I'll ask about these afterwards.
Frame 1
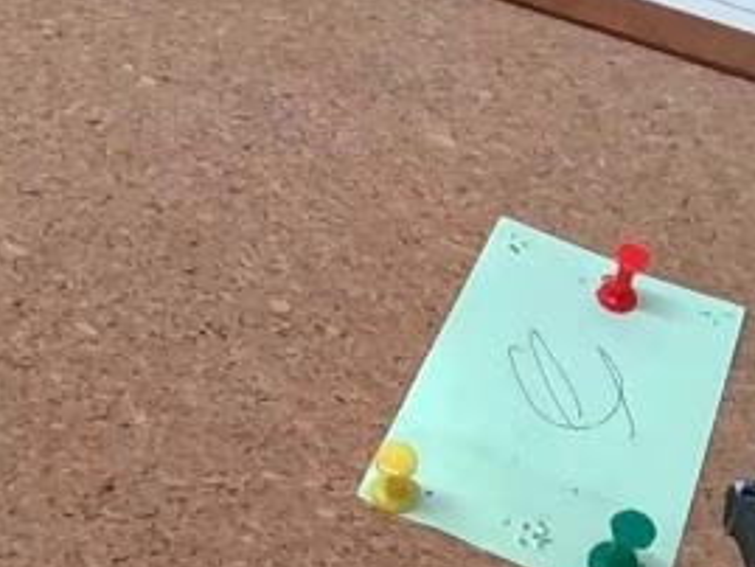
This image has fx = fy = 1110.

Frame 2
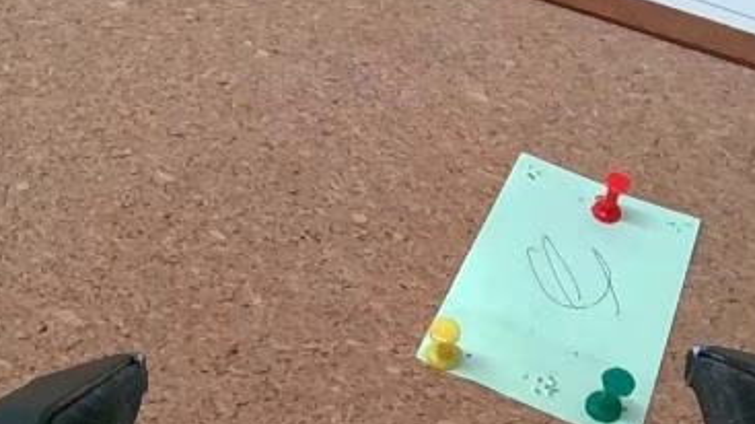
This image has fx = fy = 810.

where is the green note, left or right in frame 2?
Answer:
right
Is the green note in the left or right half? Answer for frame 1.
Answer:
right
